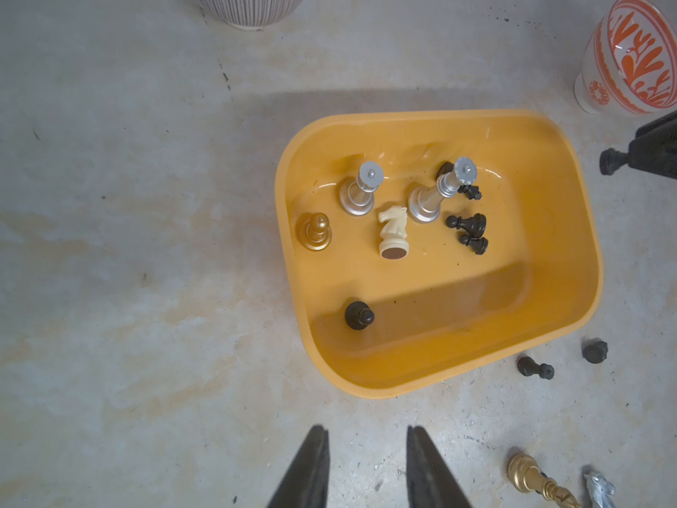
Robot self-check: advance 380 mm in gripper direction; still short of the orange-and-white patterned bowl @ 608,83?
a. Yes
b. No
b
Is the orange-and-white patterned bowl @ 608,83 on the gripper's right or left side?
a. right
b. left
a
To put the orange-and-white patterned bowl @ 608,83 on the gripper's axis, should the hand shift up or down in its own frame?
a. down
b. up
b
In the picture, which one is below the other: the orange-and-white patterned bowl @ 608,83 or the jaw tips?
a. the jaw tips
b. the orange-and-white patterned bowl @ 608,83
a
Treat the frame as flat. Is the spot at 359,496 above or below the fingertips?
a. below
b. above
a
